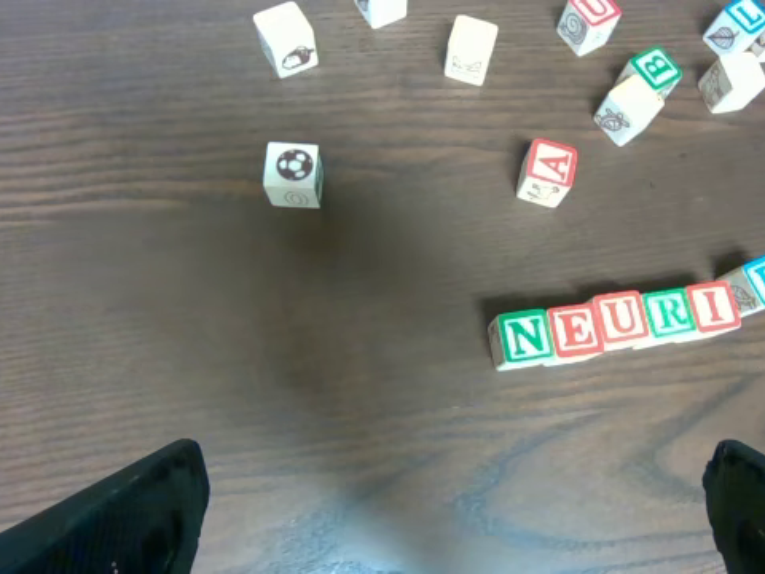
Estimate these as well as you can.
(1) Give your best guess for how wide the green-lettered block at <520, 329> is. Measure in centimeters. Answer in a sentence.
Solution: The physical width of the green-lettered block at <520, 329> comes out to 3.4 cm.
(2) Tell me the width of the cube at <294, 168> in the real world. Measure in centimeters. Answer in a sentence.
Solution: The cube at <294, 168> is roughly 3.3 cm across.
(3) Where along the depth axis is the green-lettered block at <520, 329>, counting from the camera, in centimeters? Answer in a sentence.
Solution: The green-lettered block at <520, 329> appears at a camera distance of 29.7 cm.
